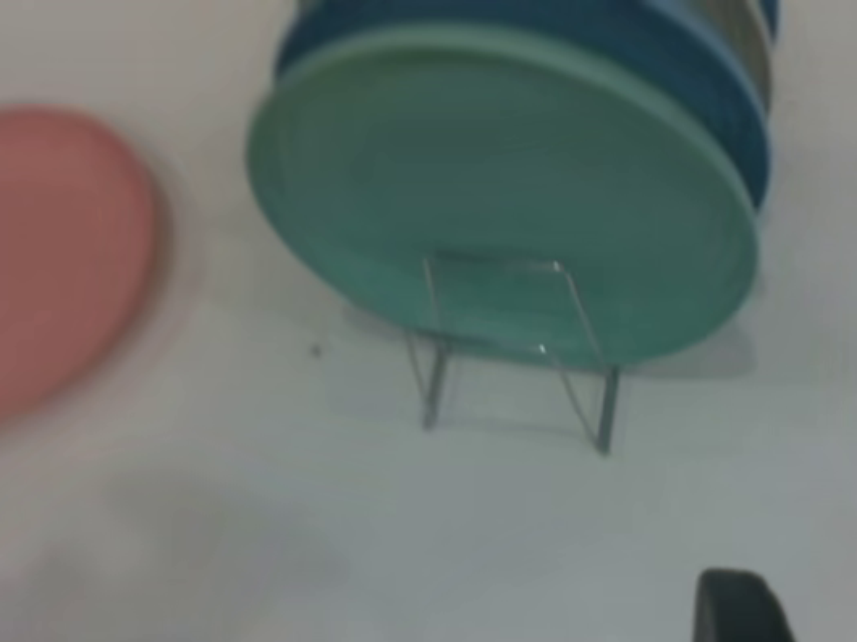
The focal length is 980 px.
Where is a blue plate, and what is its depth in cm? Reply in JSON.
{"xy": [663, 44], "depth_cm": 32.3}
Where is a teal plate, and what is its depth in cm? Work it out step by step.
Pixel: (505, 146)
Edges: (253, 131), (756, 245)
Size in the image = √((756 - 253)² + (245 - 131)²) = 516 px
True size ≈ 18.5 cm
Distance from the camera = focal length · true size / size in the image = 980 · 18.5 / 516 = 35.1 cm
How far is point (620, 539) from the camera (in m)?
0.43
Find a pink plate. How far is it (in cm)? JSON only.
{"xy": [67, 193], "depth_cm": 54.3}
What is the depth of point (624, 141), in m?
0.33
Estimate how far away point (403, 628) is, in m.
0.43
